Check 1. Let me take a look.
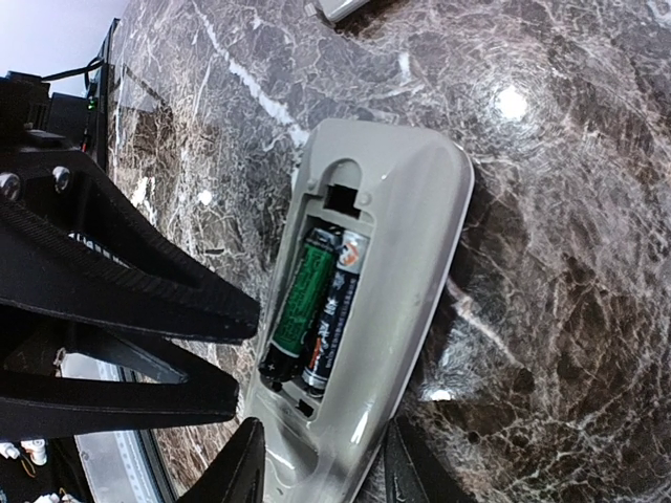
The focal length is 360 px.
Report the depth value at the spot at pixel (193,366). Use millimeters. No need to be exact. 90 mm
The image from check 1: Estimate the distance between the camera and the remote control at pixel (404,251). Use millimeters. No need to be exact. 77 mm
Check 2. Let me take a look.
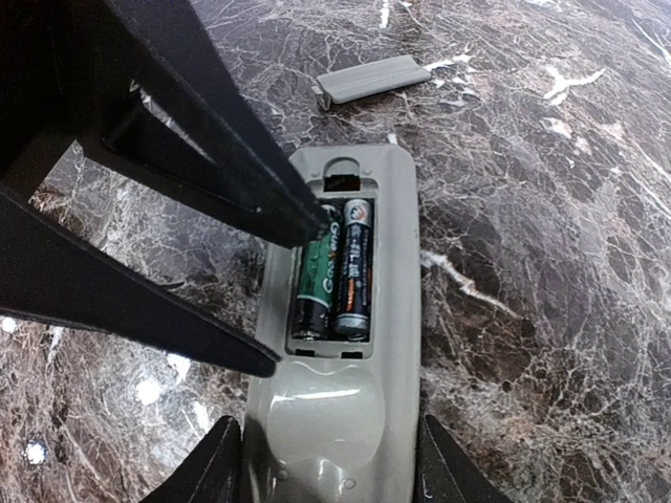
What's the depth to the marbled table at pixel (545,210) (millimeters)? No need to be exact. 122 mm
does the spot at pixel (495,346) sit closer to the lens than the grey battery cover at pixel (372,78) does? Yes
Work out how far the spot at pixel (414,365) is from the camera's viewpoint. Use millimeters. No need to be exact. 90 mm
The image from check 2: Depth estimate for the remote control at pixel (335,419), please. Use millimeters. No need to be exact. 84 mm
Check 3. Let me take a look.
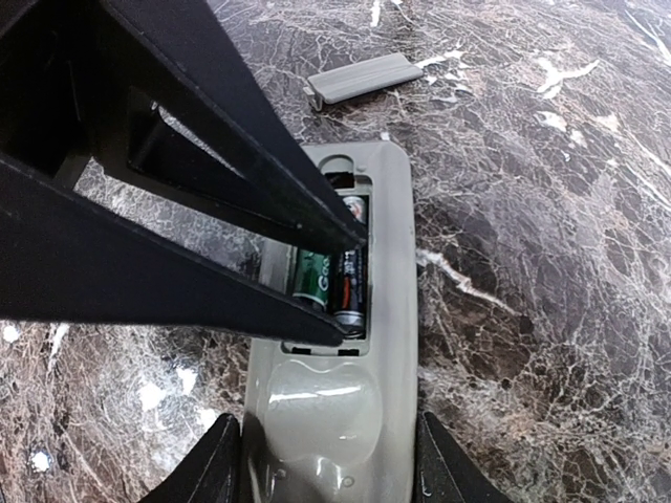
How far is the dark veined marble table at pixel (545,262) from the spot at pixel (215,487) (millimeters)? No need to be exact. 125 mm
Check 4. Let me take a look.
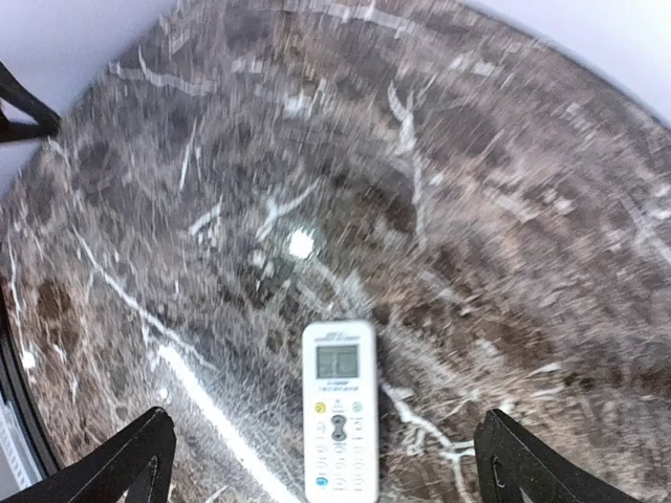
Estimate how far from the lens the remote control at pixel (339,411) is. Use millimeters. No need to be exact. 221 mm
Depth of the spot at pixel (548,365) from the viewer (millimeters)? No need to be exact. 216 mm
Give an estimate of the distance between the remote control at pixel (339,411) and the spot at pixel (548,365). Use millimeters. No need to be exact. 153 mm
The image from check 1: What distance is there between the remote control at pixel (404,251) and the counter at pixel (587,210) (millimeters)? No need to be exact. 44 mm
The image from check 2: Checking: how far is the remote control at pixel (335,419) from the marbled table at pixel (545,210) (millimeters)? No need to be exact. 109 mm
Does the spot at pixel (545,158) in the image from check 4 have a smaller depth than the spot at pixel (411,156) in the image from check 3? No
